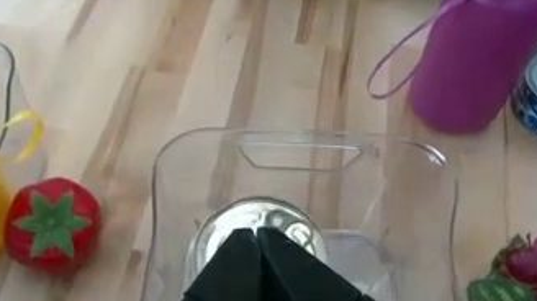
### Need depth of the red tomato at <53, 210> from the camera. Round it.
35 cm.

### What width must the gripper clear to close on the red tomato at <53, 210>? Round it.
6 cm.

